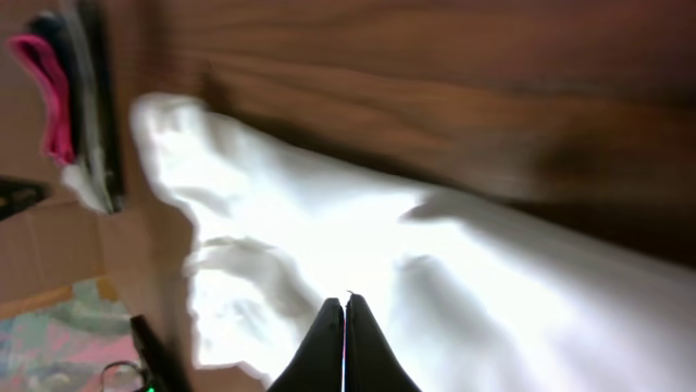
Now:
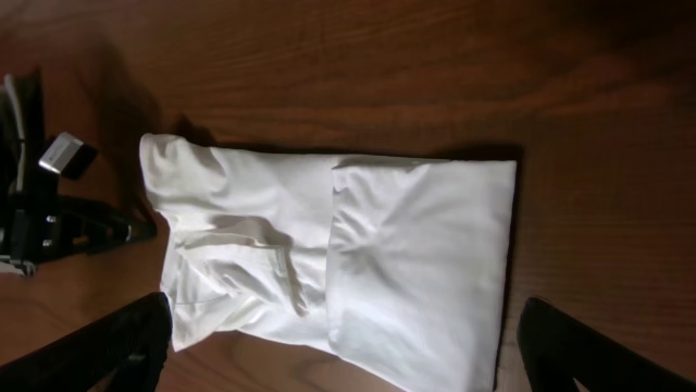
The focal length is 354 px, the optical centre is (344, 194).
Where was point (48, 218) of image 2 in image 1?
moved
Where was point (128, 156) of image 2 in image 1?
hidden
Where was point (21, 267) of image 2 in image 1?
moved
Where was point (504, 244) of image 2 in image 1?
out of view
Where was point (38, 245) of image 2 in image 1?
moved
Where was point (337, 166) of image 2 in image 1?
[409, 214]
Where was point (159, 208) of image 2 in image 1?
[172, 198]
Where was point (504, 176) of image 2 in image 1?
out of view
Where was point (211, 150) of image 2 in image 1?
[228, 128]
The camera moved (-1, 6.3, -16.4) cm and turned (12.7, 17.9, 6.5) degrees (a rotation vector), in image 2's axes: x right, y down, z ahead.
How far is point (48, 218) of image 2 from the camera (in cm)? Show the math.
In image 1: it moved, so can't triangulate
Depth ~ 32.3 cm
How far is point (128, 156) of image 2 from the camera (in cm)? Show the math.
In image 1: hidden, so can't triangulate
Depth ~ 45.8 cm
